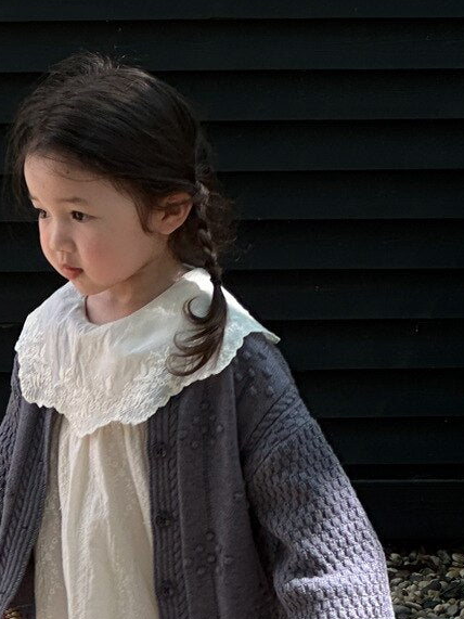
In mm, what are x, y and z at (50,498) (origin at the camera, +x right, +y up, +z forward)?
(-260, -270, 2444)

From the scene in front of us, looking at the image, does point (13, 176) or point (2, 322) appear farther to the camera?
point (2, 322)

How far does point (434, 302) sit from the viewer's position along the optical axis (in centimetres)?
453

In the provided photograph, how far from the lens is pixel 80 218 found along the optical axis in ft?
7.50

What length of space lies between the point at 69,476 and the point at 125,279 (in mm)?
287

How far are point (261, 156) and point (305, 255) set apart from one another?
0.29 m

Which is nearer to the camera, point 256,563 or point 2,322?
point 256,563

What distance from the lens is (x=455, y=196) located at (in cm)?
449

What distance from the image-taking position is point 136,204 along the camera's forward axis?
2299 mm

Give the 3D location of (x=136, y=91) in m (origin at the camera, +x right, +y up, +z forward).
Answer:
(-0.13, 0.30, 2.34)

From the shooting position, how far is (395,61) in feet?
14.5

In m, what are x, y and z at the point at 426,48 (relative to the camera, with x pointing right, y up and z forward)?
(0.50, 0.68, 4.43)

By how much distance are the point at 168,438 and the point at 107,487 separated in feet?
0.38

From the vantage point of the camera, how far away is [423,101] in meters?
4.45

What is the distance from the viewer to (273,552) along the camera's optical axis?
233 cm

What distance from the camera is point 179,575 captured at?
7.60 feet

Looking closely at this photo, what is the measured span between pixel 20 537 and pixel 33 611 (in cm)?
15

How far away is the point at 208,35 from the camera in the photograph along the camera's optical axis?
446cm

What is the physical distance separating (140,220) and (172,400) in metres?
0.25

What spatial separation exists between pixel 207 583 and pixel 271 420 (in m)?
0.24

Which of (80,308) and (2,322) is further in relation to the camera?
(2,322)
